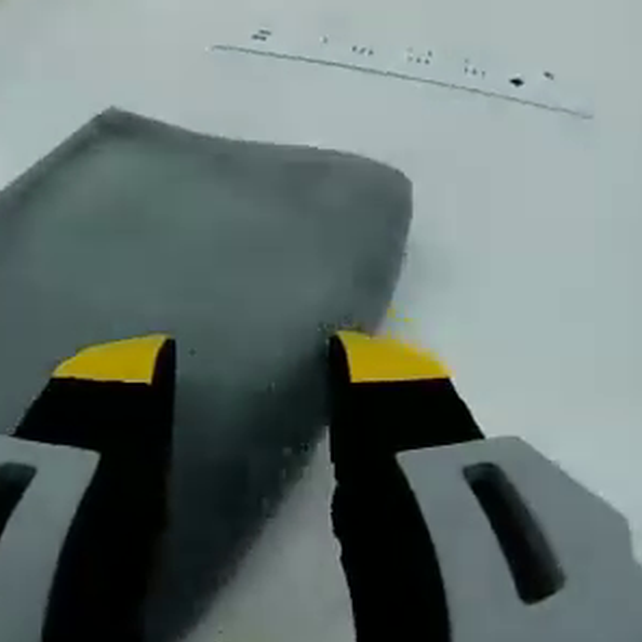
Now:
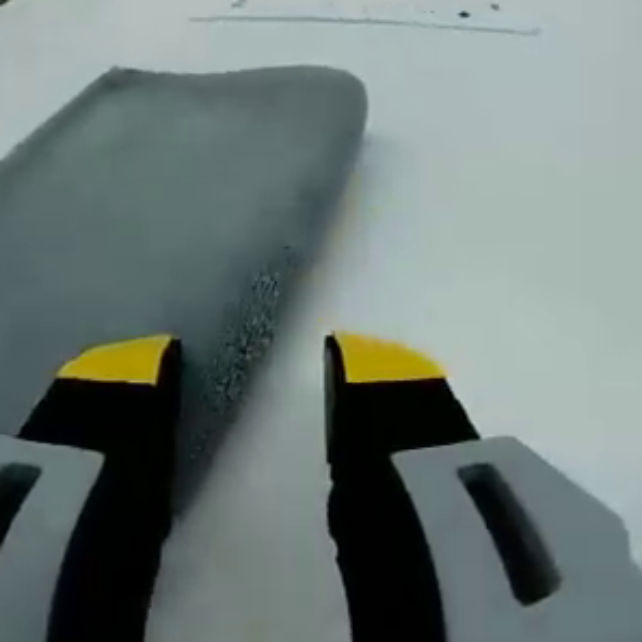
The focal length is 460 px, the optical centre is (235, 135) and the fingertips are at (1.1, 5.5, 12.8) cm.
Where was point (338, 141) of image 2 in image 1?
[376, 257]
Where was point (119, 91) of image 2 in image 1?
[120, 139]
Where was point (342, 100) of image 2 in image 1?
[384, 206]
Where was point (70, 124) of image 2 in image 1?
[64, 168]
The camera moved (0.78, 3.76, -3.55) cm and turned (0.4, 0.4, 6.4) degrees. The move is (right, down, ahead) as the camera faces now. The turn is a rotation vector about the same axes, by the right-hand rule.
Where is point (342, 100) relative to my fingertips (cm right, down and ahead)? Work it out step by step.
Match in image 1: (384, 206)
Lens distortion: small
Without the rotation = (384, 206) rotated by (-0.4, -0.4, -6.4) degrees = (388, 192)
Parallax in y = 192 - 100 = 92 px
Pixels from centre = 192 - 135 = 57 px
Depth = (focal length * move down - pixels from centre * move ahead) / parallax = (460 * 3.76 - 57 * (-3.55)) / 92 = (1729.6 - (-202.35)) / 92 = 1931.95 / 92 = 21.0 cm
Right of the camera = (x - centre x) * depth / focal length = (342 - 235) * 21.0 / 460 = 4.9 cm
Down from the camera = (y - centre y) * depth / focal length = (100 - 135) * 21.0 / 460 = -1.6 cm
From the fingertips = (right, down, depth) - fingertips = (4.9, -1.6, 21.0) - (1.1, 5.5, 12.8) = (3.8, -7.1, 8.2) cm
If I closed now, would that point be between the fingertips? no
